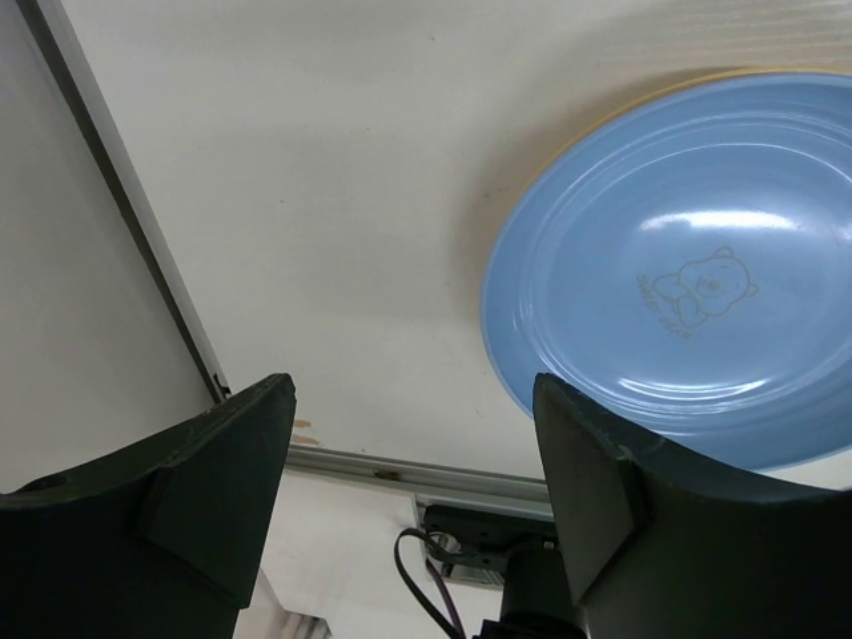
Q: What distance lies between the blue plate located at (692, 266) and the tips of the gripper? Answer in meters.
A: 0.155
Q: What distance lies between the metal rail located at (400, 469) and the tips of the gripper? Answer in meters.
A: 0.266
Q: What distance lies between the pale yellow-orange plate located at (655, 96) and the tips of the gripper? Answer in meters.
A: 0.131
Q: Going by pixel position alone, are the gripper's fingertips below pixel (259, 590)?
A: no
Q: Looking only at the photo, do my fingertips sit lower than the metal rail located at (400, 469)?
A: no
